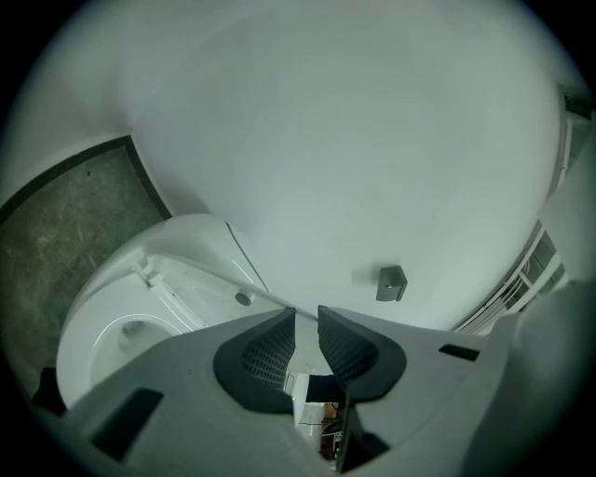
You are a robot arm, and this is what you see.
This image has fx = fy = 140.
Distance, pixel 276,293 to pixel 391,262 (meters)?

0.668 meters

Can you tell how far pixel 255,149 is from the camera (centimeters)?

36.7 centimeters

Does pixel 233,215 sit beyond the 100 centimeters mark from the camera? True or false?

false

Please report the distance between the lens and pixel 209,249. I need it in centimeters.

25.2 centimeters

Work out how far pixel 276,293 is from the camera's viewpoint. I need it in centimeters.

83.6 centimeters

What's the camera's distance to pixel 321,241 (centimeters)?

55.5 centimeters

